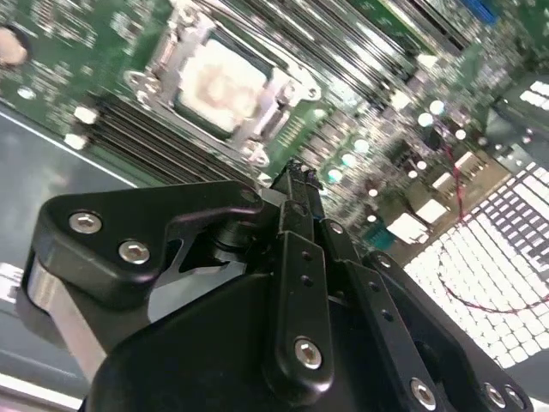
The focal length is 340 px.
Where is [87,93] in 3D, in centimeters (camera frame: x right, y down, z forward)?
(-11.5, -6.9, 21.0)

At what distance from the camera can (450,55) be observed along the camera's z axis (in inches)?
7.60

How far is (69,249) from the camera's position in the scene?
0.064 m

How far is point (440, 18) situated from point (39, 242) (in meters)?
0.202

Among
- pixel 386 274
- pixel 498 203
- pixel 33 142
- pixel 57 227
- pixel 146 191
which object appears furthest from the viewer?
pixel 33 142

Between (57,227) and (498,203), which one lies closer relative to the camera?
(57,227)

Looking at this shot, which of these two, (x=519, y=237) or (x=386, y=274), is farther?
(x=519, y=237)

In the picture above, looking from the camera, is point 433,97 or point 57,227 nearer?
point 57,227

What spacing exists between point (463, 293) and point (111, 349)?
18.4 centimetres

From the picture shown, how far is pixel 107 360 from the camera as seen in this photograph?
0.054 metres

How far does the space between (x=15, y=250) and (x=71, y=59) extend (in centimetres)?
17.7

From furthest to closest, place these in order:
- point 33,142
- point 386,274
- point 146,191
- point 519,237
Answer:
point 33,142
point 519,237
point 386,274
point 146,191

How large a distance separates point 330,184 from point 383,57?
3.45 inches

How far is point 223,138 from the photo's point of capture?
0.722 ft

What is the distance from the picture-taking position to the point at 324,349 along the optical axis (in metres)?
0.065

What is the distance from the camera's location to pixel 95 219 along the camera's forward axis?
72 mm

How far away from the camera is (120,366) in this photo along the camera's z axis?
0.172ft

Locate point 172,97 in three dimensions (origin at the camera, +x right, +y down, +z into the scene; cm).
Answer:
(-6.0, -6.4, 20.4)

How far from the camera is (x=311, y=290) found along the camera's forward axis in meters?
0.080

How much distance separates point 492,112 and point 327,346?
21.0cm

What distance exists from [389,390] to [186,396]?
38 millimetres

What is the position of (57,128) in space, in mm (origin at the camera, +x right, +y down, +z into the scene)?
(-143, -50, 223)

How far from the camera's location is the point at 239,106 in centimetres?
20.6
